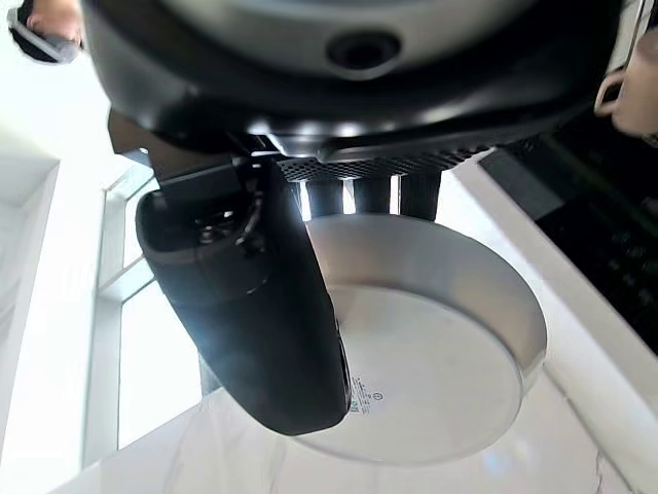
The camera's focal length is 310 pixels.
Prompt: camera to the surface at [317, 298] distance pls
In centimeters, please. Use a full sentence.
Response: The surface at [317, 298] appears at a camera distance of 6.9cm.

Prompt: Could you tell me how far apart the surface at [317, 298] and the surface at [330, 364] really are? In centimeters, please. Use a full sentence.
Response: The vector from the surface at [317, 298] to the surface at [330, 364] has a length of 2.0cm.

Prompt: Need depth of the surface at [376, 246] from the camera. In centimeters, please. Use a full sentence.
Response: The z-distance from the camera to the surface at [376, 246] is 13.1cm.

